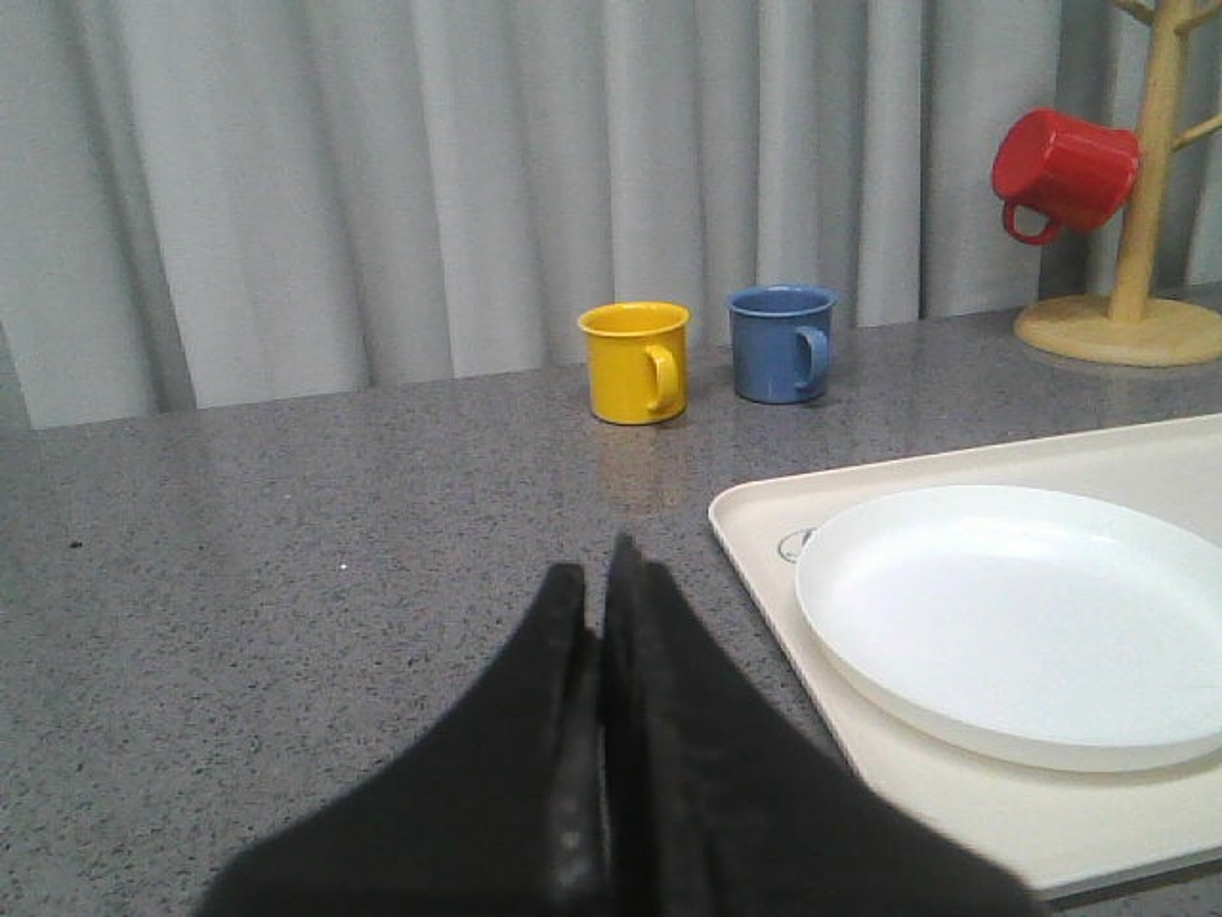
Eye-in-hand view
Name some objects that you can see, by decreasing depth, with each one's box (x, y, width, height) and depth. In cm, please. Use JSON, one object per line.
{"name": "wooden mug tree", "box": [1016, 0, 206, 367], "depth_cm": 72.9}
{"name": "gray curtain", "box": [0, 0, 1148, 426], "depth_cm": 69.3}
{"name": "red mug", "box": [993, 109, 147, 136], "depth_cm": 65.4}
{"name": "blue mug", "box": [727, 285, 111, 118], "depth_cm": 64.3}
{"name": "yellow mug", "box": [579, 302, 110, 122], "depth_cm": 62.1}
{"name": "white plate", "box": [796, 485, 426, 287], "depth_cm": 40.0}
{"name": "beige tray", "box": [708, 415, 514, 483], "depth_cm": 29.9}

